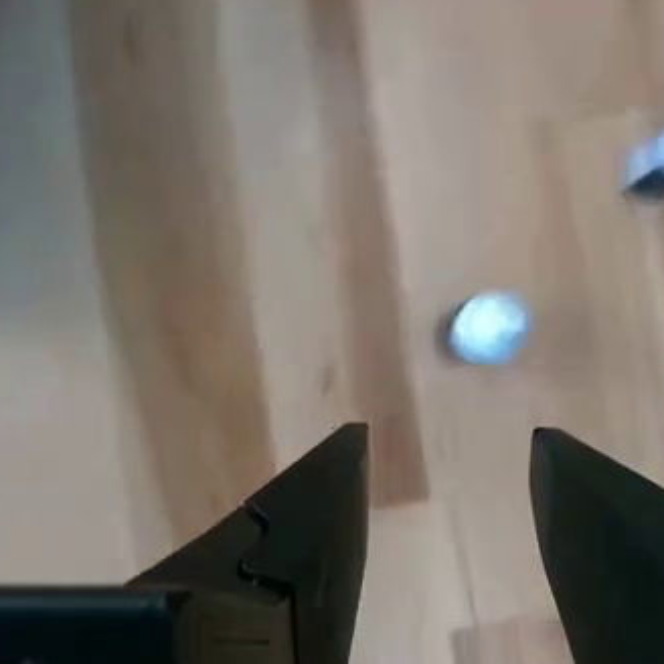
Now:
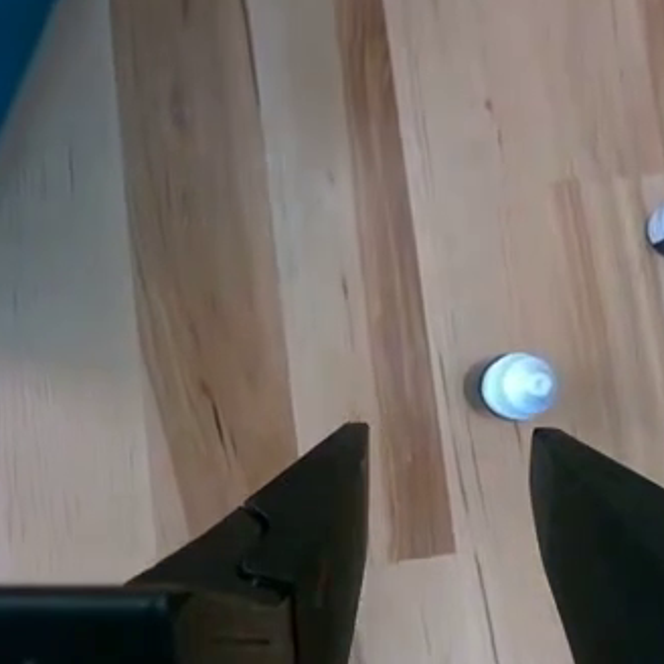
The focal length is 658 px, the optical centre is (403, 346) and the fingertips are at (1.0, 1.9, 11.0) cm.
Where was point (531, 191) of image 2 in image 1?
[506, 129]
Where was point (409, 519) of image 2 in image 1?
[385, 470]
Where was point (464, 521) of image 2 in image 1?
[438, 467]
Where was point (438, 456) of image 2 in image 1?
[410, 403]
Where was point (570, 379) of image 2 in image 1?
[542, 323]
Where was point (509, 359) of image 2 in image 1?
[479, 300]
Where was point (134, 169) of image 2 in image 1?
[88, 105]
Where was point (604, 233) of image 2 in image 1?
[579, 173]
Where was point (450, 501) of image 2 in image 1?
[423, 448]
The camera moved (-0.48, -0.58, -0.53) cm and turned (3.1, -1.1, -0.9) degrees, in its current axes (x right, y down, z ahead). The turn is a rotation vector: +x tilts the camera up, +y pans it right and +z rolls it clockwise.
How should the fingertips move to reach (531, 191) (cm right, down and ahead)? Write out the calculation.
In image 1: (506, 129)
Lens distortion: small
With the camera's turn undone = (506, 129) rotated by (-3.1, 1.1, 0.9) degrees = (520, 169)
Parallax in y = 169 - 191 = -22 px
Pixels from centre = 169 - 346 = -177 px
Depth = (focal length × move down - pixels from centre × move ahead) / parallax = (658 × (-0.58) - (-177) × (-0.53)) / (-22) = (-381.64 - 93.81) / (-22) = -475.45 / (-22) = 21.6 cm
Right of the camera = (x - centre x) × depth / focal length = (531 - 403) × 21.6 / 658 = 4.2 cm
Down from the camera = (y - centre y) × depth / focal length = (191 - 346) × 21.6 / 658 = -5.1 cm
From the fingertips = (right, down, depth) - fingertips = (4.2, -5.1, 21.6) - (1.0, 1.9, 11.0) = (3.2, -7.0, 10.6) cm
Between the fingers? no
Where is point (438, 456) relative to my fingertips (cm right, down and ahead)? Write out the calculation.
In image 1: (410, 403)
Lens distortion: small
With the camera's turn undone = (410, 403) rotated by (-3.1, 1.1, 0.9) degrees = (422, 439)
Parallax in y = 439 - 456 = -17 px
Pixels from centre = 439 - 346 = 93 px
Depth = (focal length × move down - pixels from centre × move ahead) / parallax = (658 × (-0.58) - 93 × (-0.53)) / (-17) = (-381.64 - (-49.29)) / (-17) = -332.35 / (-17) = 19.6 cm
Right of the camera = (x - centre x) × depth / focal length = (438 - 403) × 19.6 / 658 = 1.0 cm
Down from the camera = (y - centre y) × depth / focal length = (456 - 346) × 19.6 / 658 = 3.3 cm
From the fingertips = (right, down, depth) - fingertips = (1.0, 3.3, 19.6) - (1.0, 1.9, 11.0) = (0.0, 1.4, 8.6) cm
Between the fingers? no
